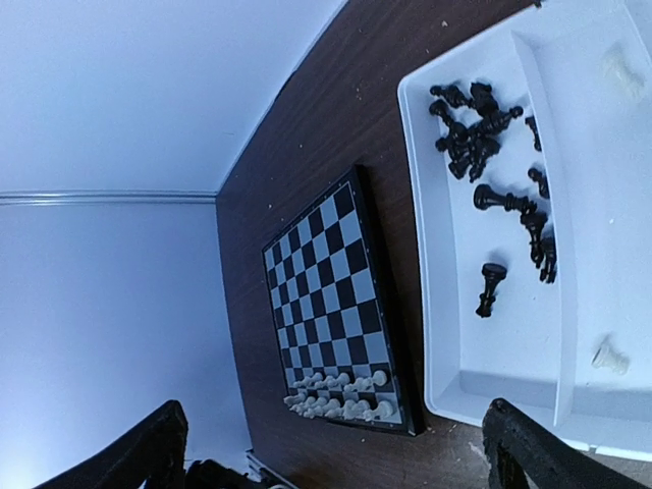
Is the gripper to the left of the white pawn near (607, 357) in the image?
A) No
B) Yes
=> B) Yes
On which side, left or right, of the fingers is the white moulded tray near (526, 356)?
A) left
B) right
=> B) right
What's the remaining forward stroke to the white moulded tray?
A) 29.6 cm
B) 9.8 cm
C) 5.6 cm
D) 17.0 cm
=> B) 9.8 cm
How far ahead of the fingertips is the white pawn near (607, 357), measured along the gripper's pointing direction?
A) 1.4 cm
B) 2.1 cm
C) 3.3 cm
D) 5.0 cm
=> D) 5.0 cm
